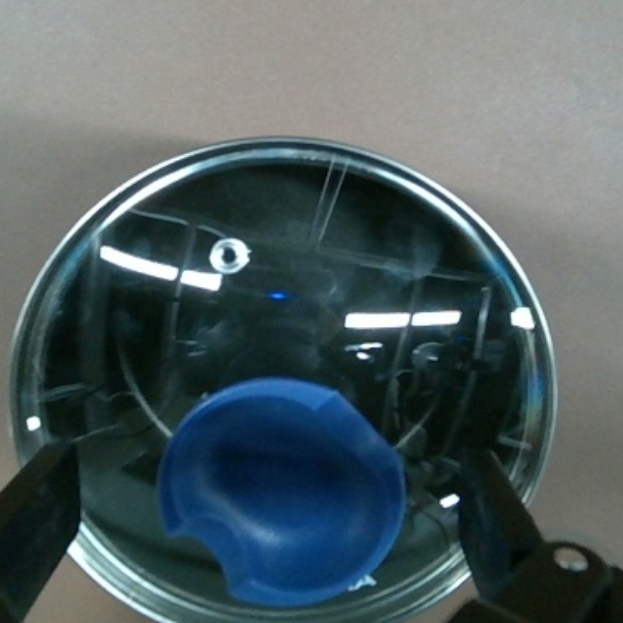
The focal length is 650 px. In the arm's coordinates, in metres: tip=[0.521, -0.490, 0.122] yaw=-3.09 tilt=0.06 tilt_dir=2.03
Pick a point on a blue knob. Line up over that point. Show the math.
Blue knob: pixel (281, 490)
Going straight down, the gripper lands at: (270, 485)
Offset right in the image ≈ 0.003 m
Offset up in the image ≈ 0.002 m
Image right, in the arm's axes = (cos(yaw), sin(yaw)) = (cos(-3.09), sin(-3.09)) = (-0.999, -0.052)
Image up, in the arm's axes = (-sin(yaw), cos(yaw)) = (0.052, -0.999)
Move = offset right × image right + offset up × image up = 0.003 × (-0.999, -0.052) + 0.002 × (0.052, -0.999) = (-0.003, -0.002) m
New position = tip + move = (0.521, -0.490) + (-0.003, -0.002) = (0.518, -0.492) m
Distance to move = √((-0.003)² + (-0.002)²) = 0.004 m
Lined up to begin with (within 0.02 m)? 0.004 < 0.02, so yes
